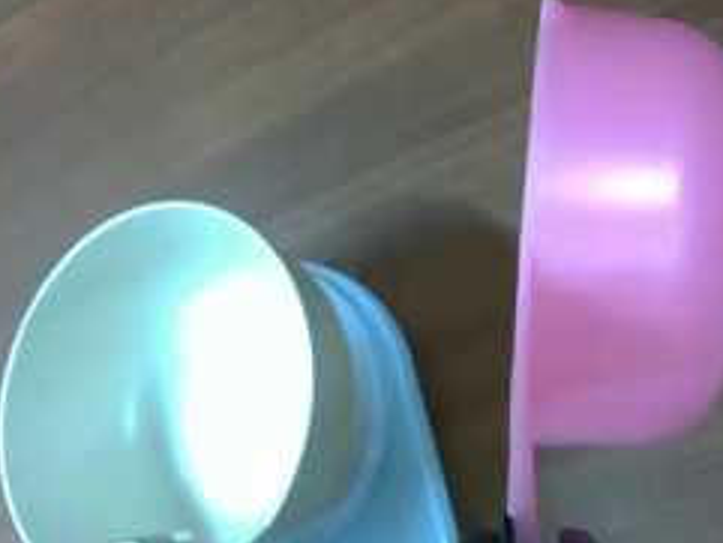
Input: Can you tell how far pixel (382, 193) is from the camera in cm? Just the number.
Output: 50.6
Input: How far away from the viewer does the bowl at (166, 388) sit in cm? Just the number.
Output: 50.0
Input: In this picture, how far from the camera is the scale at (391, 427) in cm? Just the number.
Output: 44.9
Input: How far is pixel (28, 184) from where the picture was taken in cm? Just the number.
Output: 65.3
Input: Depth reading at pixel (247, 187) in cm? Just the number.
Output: 55.6
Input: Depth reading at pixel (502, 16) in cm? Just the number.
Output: 48.7
